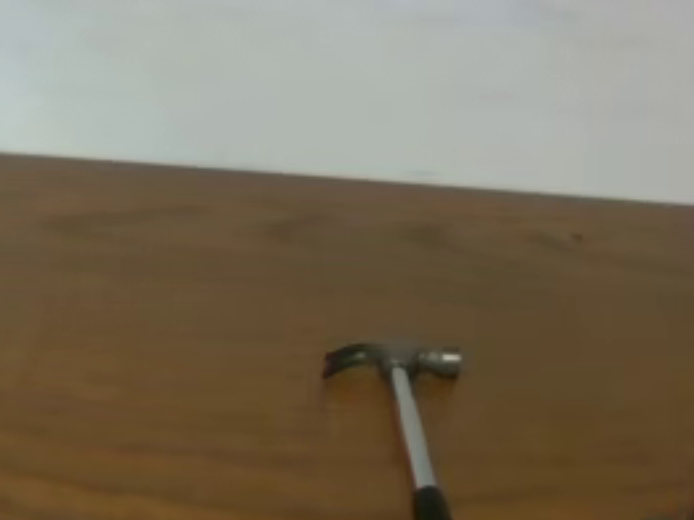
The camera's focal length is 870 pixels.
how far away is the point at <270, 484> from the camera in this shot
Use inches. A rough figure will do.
14
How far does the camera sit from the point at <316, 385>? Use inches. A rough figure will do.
16
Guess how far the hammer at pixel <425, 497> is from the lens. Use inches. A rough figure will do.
14
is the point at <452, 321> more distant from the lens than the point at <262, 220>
nope
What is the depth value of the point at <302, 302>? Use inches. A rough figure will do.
19
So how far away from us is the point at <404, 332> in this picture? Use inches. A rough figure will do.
18
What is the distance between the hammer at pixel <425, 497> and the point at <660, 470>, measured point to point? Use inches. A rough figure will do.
4
